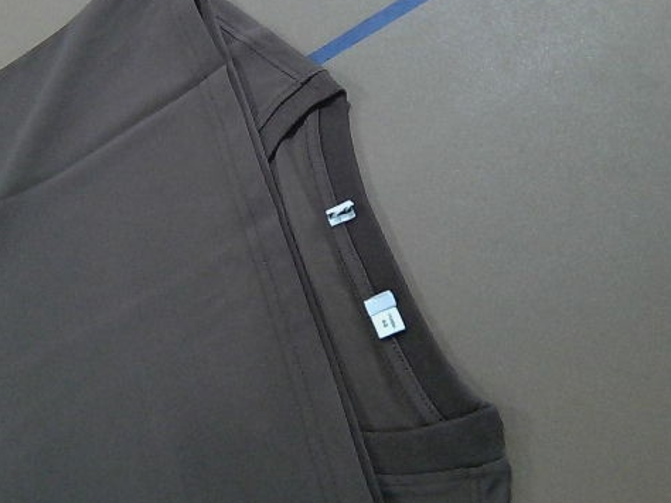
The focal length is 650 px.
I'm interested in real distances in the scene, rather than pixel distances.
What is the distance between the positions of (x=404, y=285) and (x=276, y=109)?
123 mm

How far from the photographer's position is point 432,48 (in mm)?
320

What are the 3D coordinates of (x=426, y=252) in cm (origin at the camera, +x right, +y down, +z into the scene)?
(4.0, 0.1, 29.2)

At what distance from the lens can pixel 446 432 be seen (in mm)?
262

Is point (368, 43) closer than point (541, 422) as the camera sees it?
No

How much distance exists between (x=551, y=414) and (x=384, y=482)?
72 mm

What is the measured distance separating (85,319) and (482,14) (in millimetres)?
262

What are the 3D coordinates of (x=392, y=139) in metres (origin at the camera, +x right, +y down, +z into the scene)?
(0.028, -0.054, 0.315)

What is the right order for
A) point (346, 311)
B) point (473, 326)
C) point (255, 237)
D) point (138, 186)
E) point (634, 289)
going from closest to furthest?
point (634, 289)
point (473, 326)
point (346, 311)
point (255, 237)
point (138, 186)

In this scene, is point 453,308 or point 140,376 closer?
point 453,308

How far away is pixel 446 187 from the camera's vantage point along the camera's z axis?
0.297 m

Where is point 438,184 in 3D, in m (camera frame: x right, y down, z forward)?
(0.047, -0.030, 0.299)

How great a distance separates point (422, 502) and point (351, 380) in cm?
5.6

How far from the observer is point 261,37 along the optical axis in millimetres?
368

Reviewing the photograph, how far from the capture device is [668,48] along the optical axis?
0.274 metres

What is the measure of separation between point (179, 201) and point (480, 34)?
0.587ft

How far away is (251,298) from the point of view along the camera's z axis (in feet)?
1.048

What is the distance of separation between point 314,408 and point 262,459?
3.3 cm

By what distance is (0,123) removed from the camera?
1.445ft

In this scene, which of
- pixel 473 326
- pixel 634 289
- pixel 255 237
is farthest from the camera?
pixel 255 237

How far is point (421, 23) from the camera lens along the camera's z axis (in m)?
0.327

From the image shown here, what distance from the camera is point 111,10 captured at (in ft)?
1.401

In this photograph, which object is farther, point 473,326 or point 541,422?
point 473,326
